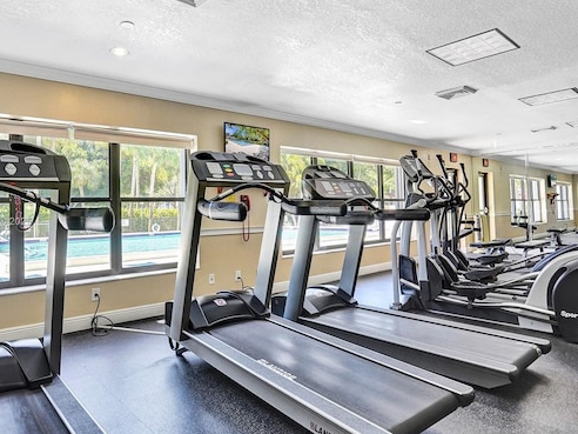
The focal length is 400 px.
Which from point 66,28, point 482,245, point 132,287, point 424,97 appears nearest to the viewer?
point 66,28

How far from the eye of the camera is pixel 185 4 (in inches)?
100

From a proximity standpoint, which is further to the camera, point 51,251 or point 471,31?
point 471,31

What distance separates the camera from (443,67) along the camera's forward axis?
396 cm

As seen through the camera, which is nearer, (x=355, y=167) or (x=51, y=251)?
(x=51, y=251)

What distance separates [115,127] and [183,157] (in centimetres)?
92

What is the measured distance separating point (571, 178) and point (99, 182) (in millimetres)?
6928

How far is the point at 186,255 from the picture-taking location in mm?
2945

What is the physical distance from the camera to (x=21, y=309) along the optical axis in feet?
11.2

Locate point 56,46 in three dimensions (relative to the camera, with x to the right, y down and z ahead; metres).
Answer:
(-1.84, -1.35, 3.05)

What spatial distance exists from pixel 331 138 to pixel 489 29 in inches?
130

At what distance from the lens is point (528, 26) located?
10.3 ft

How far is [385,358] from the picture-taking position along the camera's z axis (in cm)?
248

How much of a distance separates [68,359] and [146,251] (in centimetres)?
159

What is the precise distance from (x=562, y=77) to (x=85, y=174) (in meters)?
4.98

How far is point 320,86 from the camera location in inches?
173

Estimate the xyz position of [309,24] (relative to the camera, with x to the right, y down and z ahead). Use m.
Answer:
(0.14, -1.38, 2.91)

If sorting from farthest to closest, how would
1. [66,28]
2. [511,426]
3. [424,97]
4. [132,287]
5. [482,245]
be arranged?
[482,245] > [424,97] > [132,287] > [66,28] > [511,426]

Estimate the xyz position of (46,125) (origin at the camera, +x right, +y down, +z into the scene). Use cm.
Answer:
(-226, -85, 357)

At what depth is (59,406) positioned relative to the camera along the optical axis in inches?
79.4

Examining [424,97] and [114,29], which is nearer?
[114,29]

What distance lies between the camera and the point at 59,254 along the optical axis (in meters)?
2.34

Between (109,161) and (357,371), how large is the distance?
328 centimetres
